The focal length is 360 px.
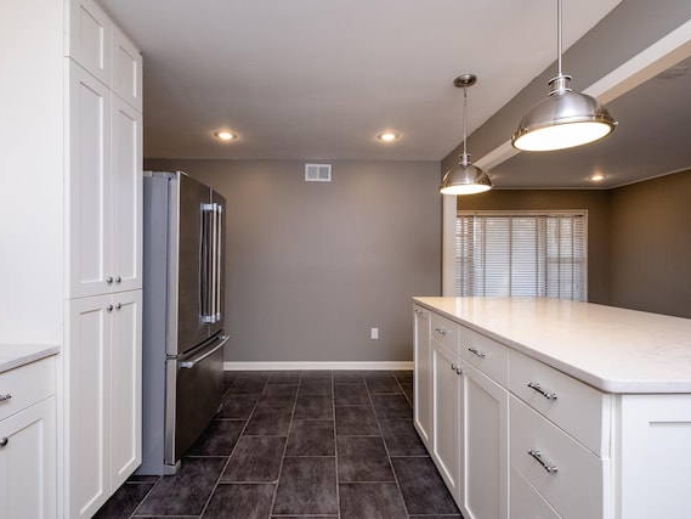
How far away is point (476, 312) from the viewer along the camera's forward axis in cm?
186

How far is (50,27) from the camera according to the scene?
136 centimetres

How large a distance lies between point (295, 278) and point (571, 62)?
2981 mm

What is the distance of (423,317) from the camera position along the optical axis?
2.35 meters

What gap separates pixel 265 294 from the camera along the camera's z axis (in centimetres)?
397

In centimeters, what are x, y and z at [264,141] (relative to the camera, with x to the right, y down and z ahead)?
(-77, -111, 338)

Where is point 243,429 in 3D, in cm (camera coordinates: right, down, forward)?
(-73, 122, 256)

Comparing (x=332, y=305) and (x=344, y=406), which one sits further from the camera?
(x=332, y=305)

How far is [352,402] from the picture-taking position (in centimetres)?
308

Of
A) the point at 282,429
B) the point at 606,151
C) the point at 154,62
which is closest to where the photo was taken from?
the point at 154,62

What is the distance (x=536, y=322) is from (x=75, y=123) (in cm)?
205

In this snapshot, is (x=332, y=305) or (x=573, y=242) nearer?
(x=332, y=305)

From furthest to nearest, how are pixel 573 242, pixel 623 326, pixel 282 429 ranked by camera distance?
pixel 573 242 > pixel 282 429 > pixel 623 326

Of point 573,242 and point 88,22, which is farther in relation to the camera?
point 573,242

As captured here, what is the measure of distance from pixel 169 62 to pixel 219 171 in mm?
1970

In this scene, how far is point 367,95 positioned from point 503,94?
909 millimetres

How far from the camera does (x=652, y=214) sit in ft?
16.7

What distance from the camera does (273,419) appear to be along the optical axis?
2724 millimetres

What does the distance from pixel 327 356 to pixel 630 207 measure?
16.4 feet

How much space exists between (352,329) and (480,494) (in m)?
2.60

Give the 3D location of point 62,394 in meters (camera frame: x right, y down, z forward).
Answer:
(-1.10, 0.52, 1.37)

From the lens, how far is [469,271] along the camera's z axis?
237 inches

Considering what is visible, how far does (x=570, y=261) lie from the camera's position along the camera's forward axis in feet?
19.6
